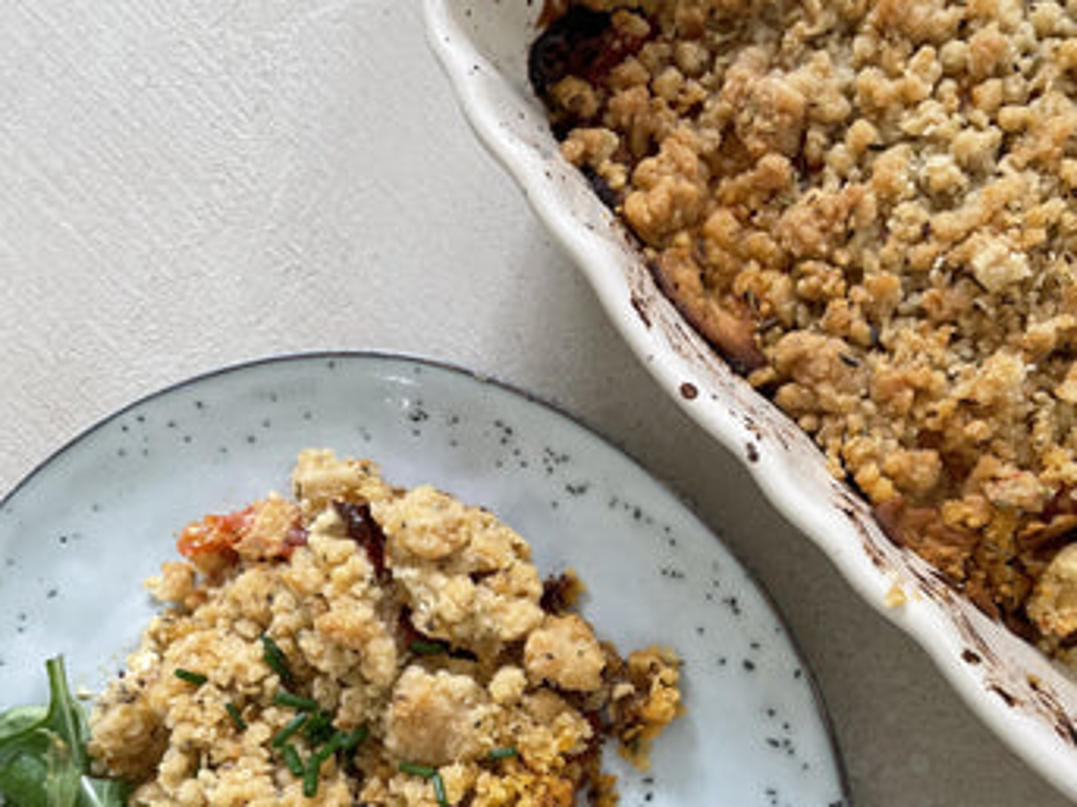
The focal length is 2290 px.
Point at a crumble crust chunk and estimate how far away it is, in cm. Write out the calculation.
Position in the image: (368, 720)
Edge pixels: (117, 682), (645, 752)
Span in the image = sqrt((645 - 117)^2 + (752 - 682)^2) = 533 px
Actual span ≈ 11.4 cm
Depth = focal length * actual span / span in the image = 2290 * 11.4 / 533 = 49.0 cm
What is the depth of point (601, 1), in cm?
49.1
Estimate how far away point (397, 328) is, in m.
0.546
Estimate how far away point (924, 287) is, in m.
0.478
